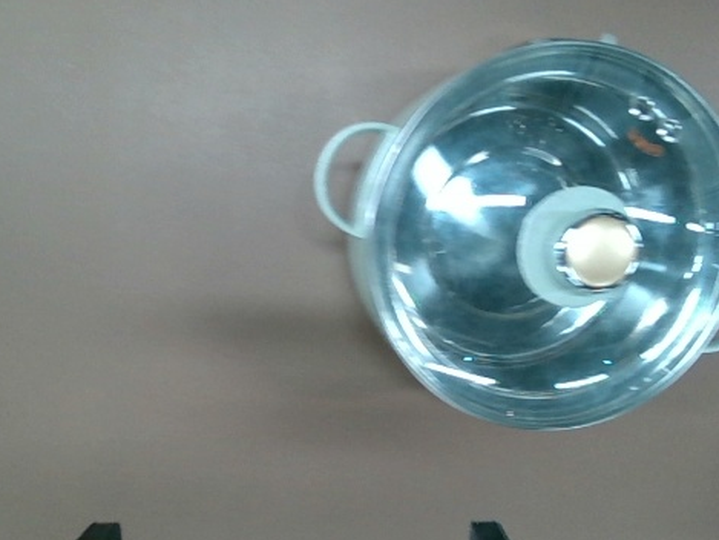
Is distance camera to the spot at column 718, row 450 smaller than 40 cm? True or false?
false
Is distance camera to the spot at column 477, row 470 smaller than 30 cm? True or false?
false
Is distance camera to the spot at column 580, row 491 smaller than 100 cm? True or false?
true
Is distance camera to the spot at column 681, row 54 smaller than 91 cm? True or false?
true
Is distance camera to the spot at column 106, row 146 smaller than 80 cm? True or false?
true
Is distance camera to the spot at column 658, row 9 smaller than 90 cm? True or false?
true
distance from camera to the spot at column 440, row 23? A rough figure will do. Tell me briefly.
Depth: 49 cm.
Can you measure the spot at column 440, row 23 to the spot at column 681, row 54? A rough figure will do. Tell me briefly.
About 20 cm apart.
